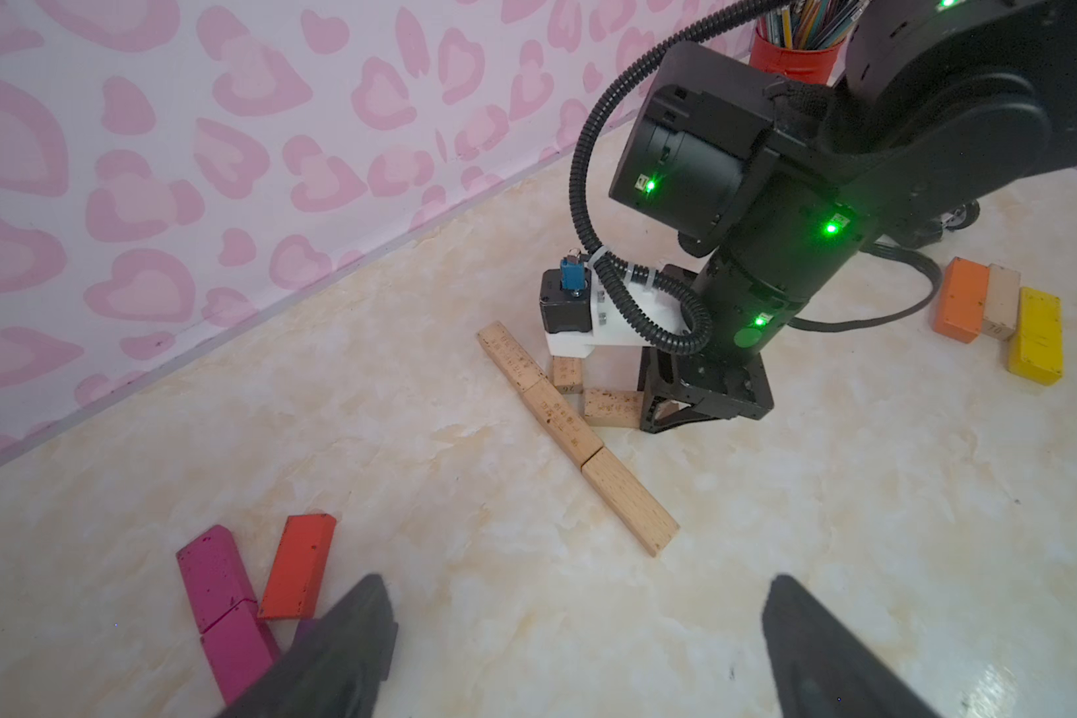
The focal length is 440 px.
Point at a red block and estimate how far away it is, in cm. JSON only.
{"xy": [298, 566], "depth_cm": 29.7}
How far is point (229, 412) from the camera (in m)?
0.385
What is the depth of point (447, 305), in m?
0.441
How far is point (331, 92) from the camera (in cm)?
40.5
